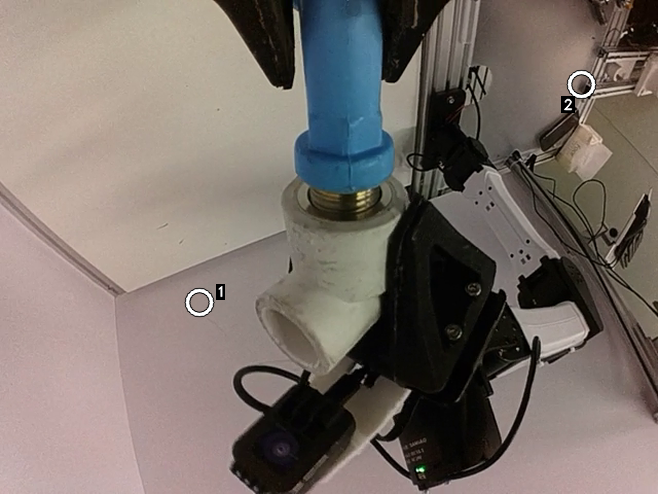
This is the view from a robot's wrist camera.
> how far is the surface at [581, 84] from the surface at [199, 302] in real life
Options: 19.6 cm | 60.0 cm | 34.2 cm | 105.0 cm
105.0 cm
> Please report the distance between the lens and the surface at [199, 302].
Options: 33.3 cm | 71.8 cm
71.8 cm
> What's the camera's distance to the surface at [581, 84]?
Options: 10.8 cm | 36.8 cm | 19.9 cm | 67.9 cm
67.9 cm
